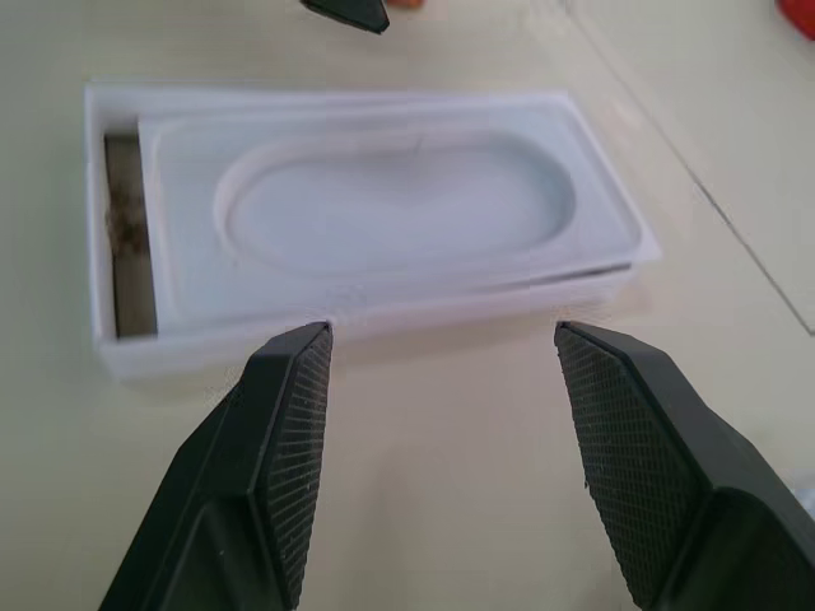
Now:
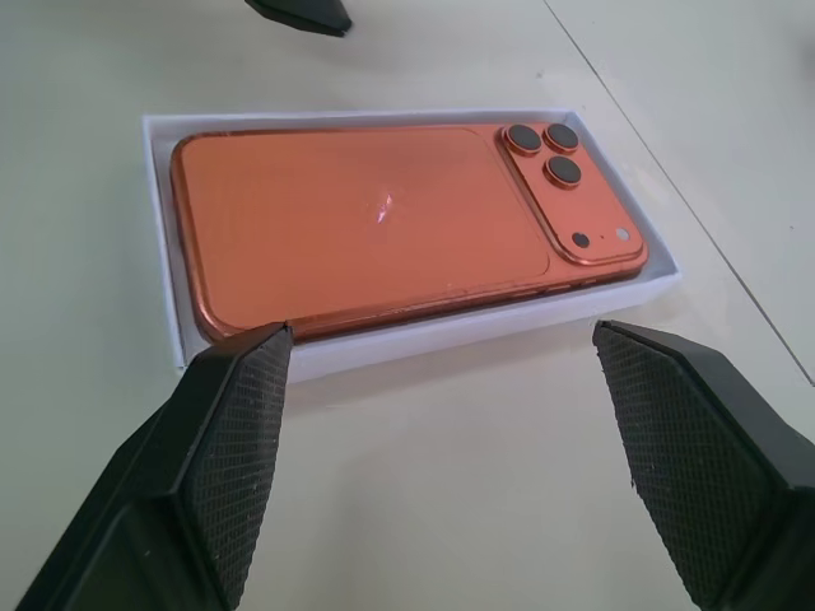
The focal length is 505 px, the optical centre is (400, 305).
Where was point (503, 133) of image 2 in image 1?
moved
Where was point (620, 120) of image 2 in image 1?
[596, 59]
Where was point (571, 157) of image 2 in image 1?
moved
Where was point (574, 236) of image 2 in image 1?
moved
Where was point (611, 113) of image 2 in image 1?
[588, 53]
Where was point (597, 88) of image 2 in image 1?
[574, 30]
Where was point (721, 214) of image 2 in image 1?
[689, 142]
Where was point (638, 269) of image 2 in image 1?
moved
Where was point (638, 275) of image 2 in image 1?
moved
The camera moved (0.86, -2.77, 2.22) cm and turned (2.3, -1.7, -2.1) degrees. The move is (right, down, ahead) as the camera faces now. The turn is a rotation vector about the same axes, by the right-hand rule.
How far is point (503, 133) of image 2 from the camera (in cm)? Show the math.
Same point in image 1: it moved, so can't triangulate
Depth by eye: about 21.2 cm
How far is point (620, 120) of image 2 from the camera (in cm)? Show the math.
Same point in image 1: (596, 59)
Lens distortion: small
With the camera's turn undone = (596, 59) rotated by (-2.3, 1.7, 2.1) degrees = (618, 88)
Parallax in y = 88 - 120 = -32 px
Pixels from centre = 88 - 305 = -217 px
Depth = (focal length * move down - pixels from centre * move ahead) / parallax = (505 * (-2.77) - (-217) * 2.22) / (-32) = (-1398.85 - (-481.74)) / (-32) = -917.11 / (-32) = 28.7 cm
